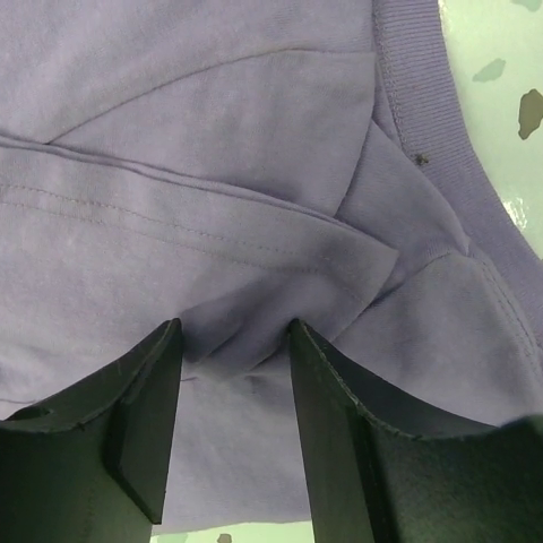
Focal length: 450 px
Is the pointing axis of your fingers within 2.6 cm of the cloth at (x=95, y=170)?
Nope.
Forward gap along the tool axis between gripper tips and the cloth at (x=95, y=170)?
Looks like 3.4 cm.
